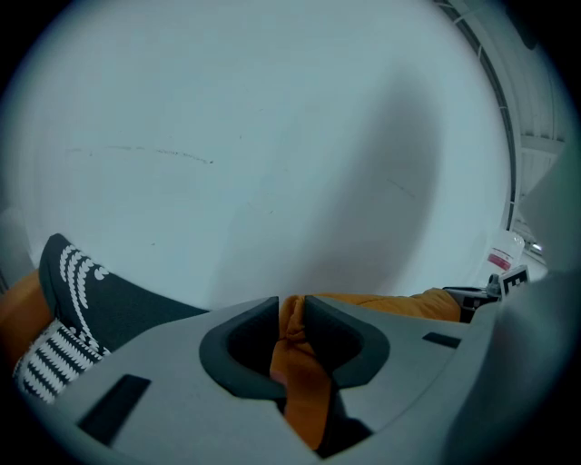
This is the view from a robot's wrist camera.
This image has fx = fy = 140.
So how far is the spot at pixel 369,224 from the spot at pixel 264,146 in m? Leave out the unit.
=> 0.22
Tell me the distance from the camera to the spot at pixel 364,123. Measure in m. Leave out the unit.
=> 0.17
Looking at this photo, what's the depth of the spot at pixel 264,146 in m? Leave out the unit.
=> 0.17
